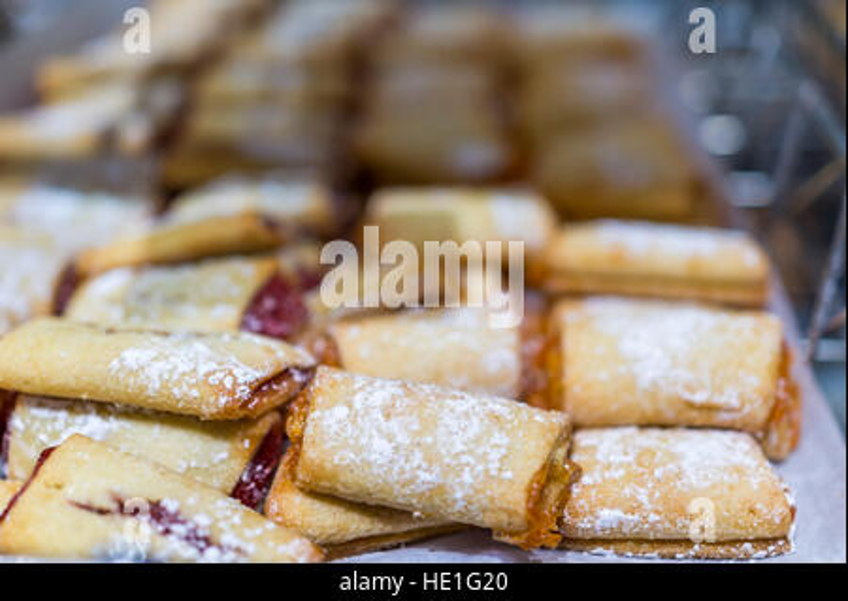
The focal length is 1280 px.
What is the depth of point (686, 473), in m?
0.30
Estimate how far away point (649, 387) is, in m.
0.32
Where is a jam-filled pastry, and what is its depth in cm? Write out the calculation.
Position in the image: (432, 454)
Edge pixels: (289, 421), (568, 485)
Size in pixels = sqrt((568 - 289)^2 + (485 - 421)^2) = 286 px
True size: about 6.3 cm
Distance from the camera = focal length * true size / size in pixels = 1280 * 6.3 / 286 = 28.2 cm
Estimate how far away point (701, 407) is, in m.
0.31
